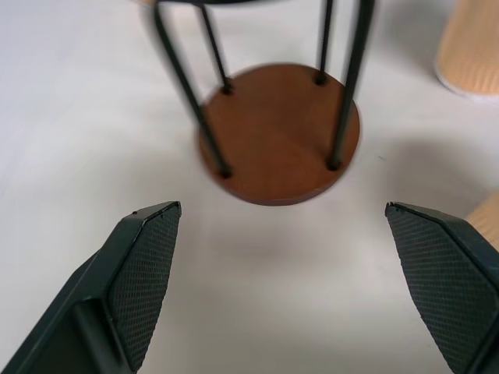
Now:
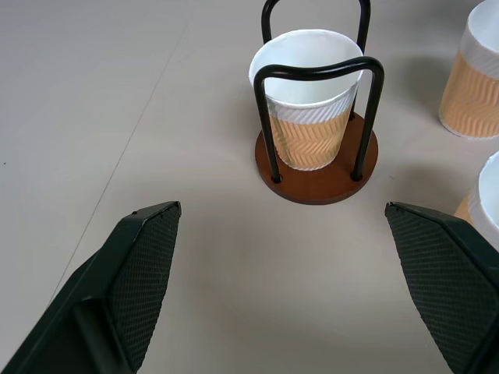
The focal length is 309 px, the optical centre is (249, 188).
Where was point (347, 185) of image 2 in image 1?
[321, 177]
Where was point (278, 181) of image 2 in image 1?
[229, 175]
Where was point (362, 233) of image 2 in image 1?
[347, 239]
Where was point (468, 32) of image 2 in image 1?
out of view
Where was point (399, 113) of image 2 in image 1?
[384, 71]
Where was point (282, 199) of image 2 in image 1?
[237, 200]
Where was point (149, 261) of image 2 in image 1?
on the gripper
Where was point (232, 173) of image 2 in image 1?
[170, 168]
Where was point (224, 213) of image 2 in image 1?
hidden
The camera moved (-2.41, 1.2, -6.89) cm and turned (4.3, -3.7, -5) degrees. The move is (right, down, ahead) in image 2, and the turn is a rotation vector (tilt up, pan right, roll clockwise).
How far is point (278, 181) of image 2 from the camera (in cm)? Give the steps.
In image 1: (229, 175)
Lens distortion: small
With the camera's turn undone = (229, 175) rotated by (-4.3, 3.7, 5) degrees = (249, 197)
Disparity in x = 249 − 278 = -29 px
Pixels from centre = 249 − 249 = 0 px
Depth = (focal length × move right − pixels from centre × move ahead) ÷ disparity = (309 × (-2.41) − 0 × (-6.89)) ÷ (-29) = (-744.69 − 0) ÷ (-29) = -744.69 ÷ (-29) = 25.7 cm
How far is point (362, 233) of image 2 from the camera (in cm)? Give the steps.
In image 1: (347, 239)
Lens distortion: small
With the camera's turn undone = (347, 239) rotated by (-4.3, 3.7, 5) degrees = (365, 274)
Disparity in y = 274 − 233 = 41 px
Pixels from centre = 274 − 188 = 86 px
Depth = (focal length × move down − pixels from centre × move ahead) ÷ disparity = (309 × 1.2 − 86 × (-6.89)) ÷ 41 = (370.8 − (-592.54)) ÷ 41 = 963.34 ÷ 41 = 23.5 cm
